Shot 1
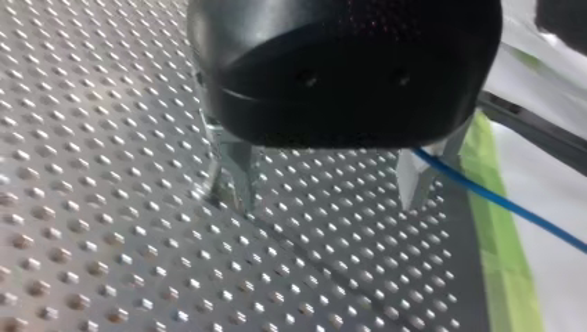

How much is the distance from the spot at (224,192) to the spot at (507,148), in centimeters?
~35 centimetres
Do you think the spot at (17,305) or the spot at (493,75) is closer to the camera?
the spot at (17,305)
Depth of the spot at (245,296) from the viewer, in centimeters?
~25 centimetres
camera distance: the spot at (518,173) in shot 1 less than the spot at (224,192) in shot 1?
no
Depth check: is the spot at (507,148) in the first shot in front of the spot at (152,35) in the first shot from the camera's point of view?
no
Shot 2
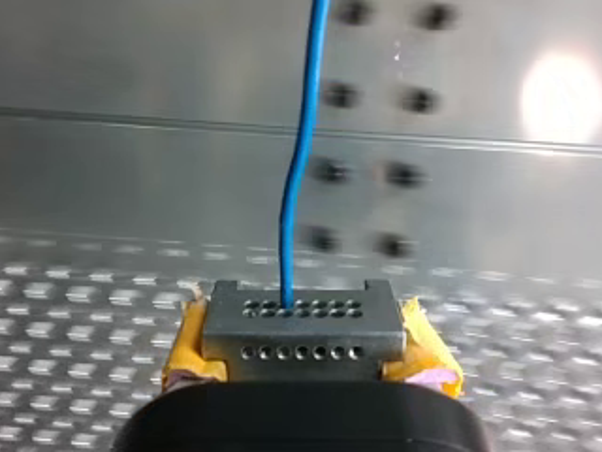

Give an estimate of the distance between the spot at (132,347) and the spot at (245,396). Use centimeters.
~20 centimetres
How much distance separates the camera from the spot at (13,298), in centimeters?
~26 centimetres
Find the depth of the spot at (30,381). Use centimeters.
~27 centimetres
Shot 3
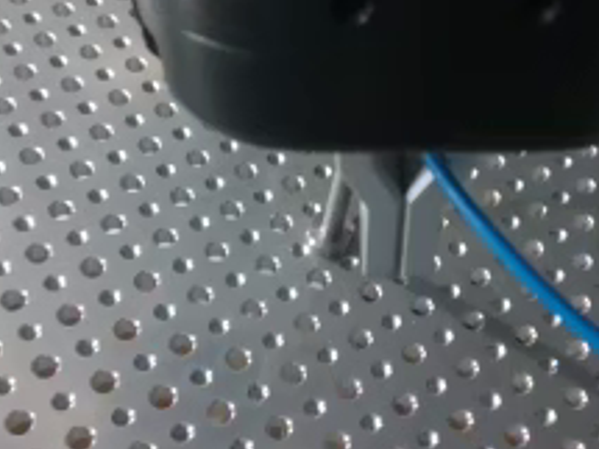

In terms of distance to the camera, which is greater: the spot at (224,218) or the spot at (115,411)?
the spot at (224,218)
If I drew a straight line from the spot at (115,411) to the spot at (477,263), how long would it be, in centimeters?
~15 centimetres
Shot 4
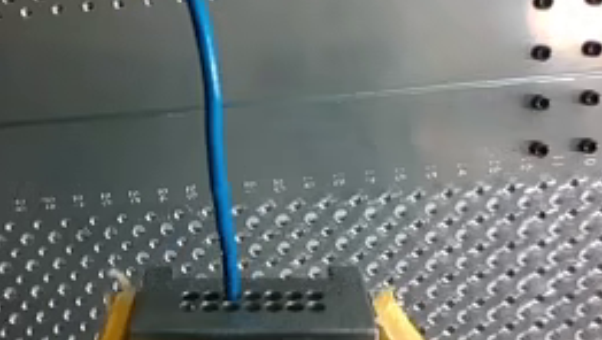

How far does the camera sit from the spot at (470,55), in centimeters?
~45 centimetres
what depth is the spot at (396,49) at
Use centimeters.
~45 centimetres
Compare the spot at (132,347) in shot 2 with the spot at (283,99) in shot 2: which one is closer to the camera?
the spot at (283,99) in shot 2
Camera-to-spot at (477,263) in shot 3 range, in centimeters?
~33 centimetres
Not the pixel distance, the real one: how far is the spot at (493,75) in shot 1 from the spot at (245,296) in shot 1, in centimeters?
~53 centimetres
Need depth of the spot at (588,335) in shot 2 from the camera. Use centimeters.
~25 centimetres
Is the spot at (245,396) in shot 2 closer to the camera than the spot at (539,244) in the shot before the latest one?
yes
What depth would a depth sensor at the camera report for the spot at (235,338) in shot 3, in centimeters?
~30 centimetres
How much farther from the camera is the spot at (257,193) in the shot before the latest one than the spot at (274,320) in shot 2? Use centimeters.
22 centimetres
